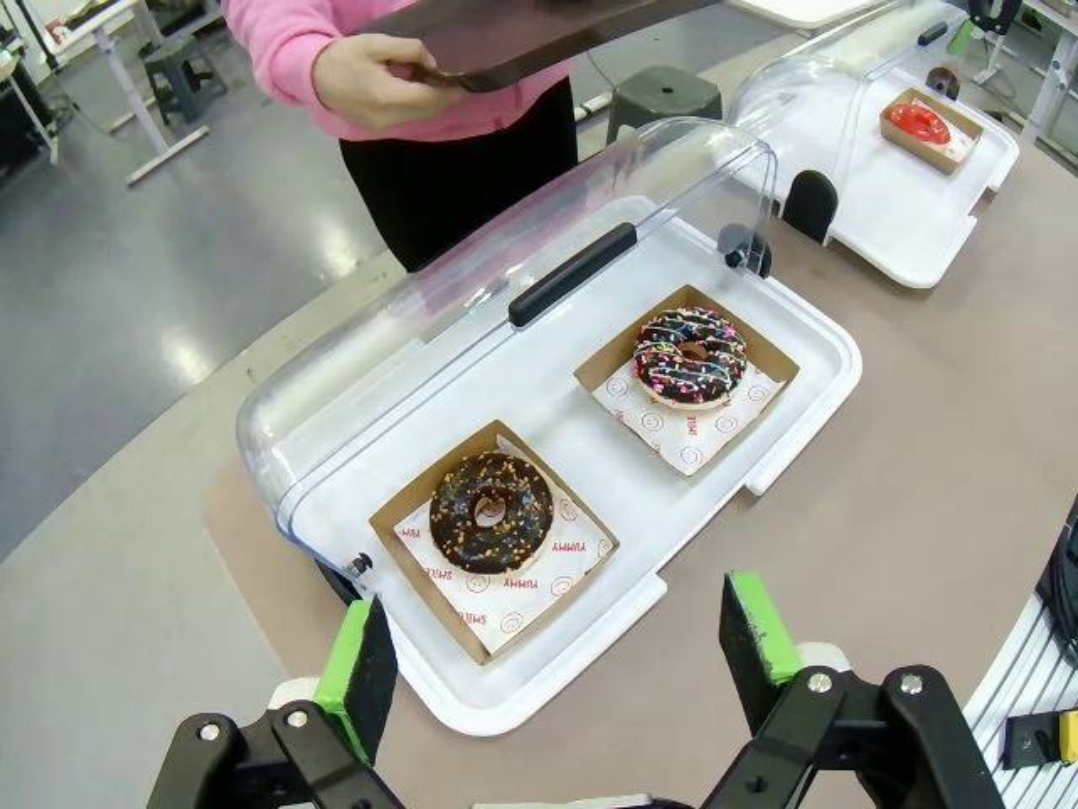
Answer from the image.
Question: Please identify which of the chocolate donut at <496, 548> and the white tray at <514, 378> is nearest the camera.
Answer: The chocolate donut

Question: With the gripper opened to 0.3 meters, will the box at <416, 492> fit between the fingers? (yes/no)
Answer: Yes

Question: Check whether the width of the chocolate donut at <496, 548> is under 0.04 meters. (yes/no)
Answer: No

